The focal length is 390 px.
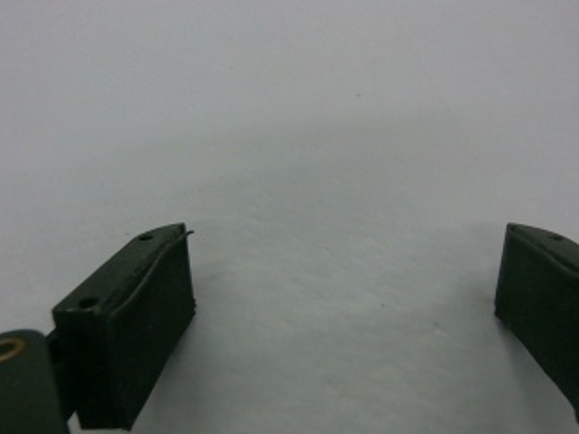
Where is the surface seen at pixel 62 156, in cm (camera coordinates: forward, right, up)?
(12.9, -7.2, 1.9)

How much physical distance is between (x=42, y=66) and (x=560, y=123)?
188 millimetres

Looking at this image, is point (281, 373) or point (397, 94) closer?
point (281, 373)

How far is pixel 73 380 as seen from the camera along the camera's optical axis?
6.2 centimetres

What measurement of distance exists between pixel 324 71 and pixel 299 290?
85 mm

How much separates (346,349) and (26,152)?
0.382 ft

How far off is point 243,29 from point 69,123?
0.07m

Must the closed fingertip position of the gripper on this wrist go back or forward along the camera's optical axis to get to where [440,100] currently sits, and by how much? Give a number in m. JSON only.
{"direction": "forward", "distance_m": 0.023}

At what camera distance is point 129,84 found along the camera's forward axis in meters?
0.14

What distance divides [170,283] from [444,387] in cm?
6.6

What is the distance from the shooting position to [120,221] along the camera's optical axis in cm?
11.6

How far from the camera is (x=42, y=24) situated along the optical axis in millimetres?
163

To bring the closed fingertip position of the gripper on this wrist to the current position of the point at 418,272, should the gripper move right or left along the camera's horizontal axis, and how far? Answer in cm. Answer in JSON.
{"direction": "right", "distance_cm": 1.8}

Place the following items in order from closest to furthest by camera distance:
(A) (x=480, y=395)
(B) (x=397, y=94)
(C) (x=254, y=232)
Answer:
1. (A) (x=480, y=395)
2. (C) (x=254, y=232)
3. (B) (x=397, y=94)

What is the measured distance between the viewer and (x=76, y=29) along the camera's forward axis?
0.527 ft

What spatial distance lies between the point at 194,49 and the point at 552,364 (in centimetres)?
15.0

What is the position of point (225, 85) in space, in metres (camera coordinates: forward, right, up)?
(0.142, -0.023, 0.047)

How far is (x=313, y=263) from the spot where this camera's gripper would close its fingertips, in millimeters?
13

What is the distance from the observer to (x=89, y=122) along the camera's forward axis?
0.14 m

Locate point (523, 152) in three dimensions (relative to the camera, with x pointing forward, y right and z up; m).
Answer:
(0.124, 0.077, 0.021)

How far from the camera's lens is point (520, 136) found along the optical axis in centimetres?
12.7

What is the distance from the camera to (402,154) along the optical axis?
0.12 meters

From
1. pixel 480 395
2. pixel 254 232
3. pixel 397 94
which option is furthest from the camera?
pixel 397 94

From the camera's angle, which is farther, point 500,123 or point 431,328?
point 500,123

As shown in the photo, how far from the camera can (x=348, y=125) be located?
13.1 cm

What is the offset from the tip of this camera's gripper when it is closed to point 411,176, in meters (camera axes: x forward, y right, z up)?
(0.007, 0.021, 0.020)
